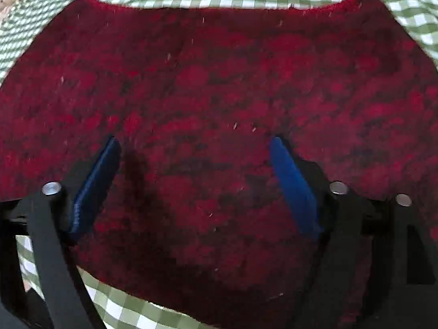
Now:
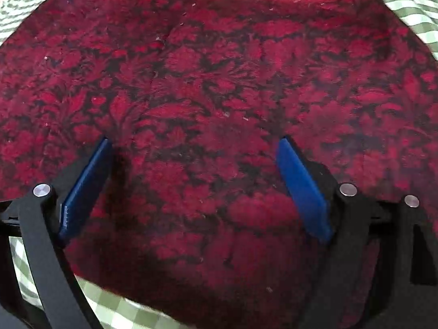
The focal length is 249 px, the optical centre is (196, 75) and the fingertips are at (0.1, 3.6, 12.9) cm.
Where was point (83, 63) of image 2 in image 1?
[98, 83]
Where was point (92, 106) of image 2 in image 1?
[108, 126]
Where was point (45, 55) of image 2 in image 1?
[60, 76]
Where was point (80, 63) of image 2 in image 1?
[96, 83]
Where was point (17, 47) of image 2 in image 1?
[30, 65]
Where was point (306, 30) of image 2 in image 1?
[315, 43]
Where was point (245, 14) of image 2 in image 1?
[254, 27]
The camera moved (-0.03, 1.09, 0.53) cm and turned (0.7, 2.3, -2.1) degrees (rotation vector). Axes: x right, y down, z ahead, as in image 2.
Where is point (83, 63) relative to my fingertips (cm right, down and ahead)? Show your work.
Same point in image 1: (98, 83)
Lens distortion: too large to triangulate
Depth ≈ 16.3 cm
Right of the camera ≈ -8.0 cm
Down from the camera ≈ -0.9 cm
From the fingertips = (right, down, depth) - fingertips = (-8.0, -0.9, 16.3) - (0.1, 3.6, 12.9) = (-8.1, -4.5, 3.4) cm
If I closed now, would that point be between the fingertips? no
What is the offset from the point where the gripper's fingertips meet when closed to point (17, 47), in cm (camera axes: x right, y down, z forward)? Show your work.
Same point in image 1: (30, 65)
Lens distortion: too large to triangulate
Depth ≈ 20.9 cm
Right of the camera ≈ -18.8 cm
Down from the camera ≈ -3.0 cm
From the fingertips = (right, down, depth) - fingertips = (-18.8, -3.0, 20.9) - (0.1, 3.6, 12.9) = (-18.9, -6.6, 8.0) cm
If I closed now, would that point be between the fingertips? no
